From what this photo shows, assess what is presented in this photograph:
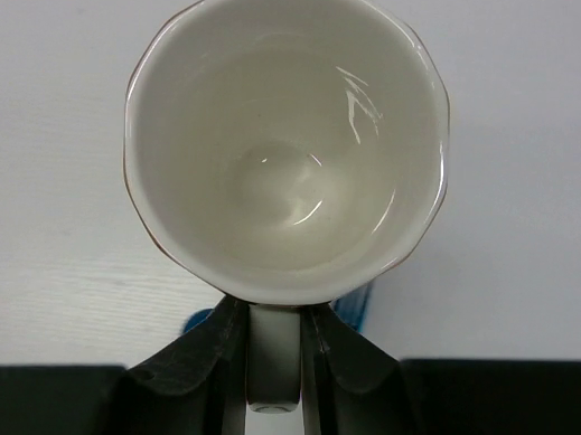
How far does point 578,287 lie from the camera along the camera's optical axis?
318 mm

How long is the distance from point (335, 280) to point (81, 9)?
1.104 ft

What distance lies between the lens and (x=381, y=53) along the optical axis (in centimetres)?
12.2

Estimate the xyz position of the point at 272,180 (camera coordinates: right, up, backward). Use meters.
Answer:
(-0.006, 0.013, -0.151)

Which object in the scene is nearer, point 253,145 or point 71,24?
point 253,145

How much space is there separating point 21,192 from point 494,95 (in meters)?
0.359

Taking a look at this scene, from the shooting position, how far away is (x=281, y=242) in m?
0.143

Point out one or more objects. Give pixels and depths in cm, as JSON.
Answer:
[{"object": "empty white cup", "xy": [283, 133], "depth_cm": 15.1}]

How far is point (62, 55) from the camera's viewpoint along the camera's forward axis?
327 mm

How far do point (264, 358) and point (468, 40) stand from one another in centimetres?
34.3

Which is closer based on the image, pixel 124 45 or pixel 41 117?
pixel 41 117

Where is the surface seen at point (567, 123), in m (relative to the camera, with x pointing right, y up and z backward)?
(0.217, 0.074, -0.353)

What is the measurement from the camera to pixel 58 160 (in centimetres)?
30.5

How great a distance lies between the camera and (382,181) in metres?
0.136

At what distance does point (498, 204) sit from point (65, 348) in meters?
0.317

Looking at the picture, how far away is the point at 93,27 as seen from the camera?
337 mm

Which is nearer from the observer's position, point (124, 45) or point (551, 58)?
point (124, 45)

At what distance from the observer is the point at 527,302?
1.021 ft
